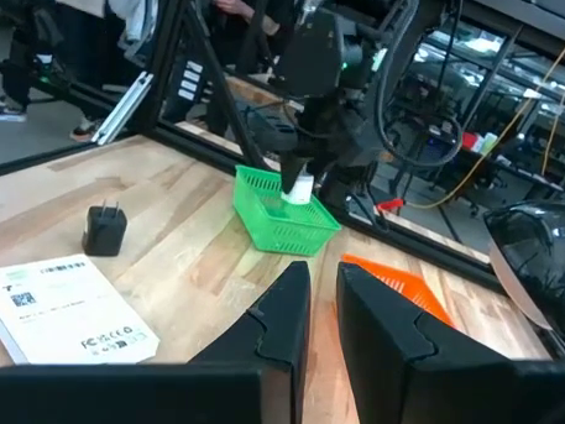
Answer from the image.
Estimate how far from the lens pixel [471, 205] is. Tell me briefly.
The camera is 150.1 inches from pixel [471, 205].

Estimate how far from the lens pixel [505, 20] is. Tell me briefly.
The camera is 135.7 inches from pixel [505, 20].

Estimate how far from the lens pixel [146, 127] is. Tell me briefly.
The camera is 27.9 inches from pixel [146, 127].

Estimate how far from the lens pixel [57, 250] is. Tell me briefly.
The camera is 14.8 inches from pixel [57, 250].

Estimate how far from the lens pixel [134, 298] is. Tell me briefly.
The camera is 14.0 inches from pixel [134, 298].

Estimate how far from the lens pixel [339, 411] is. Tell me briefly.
The camera is 13.0 inches from pixel [339, 411].

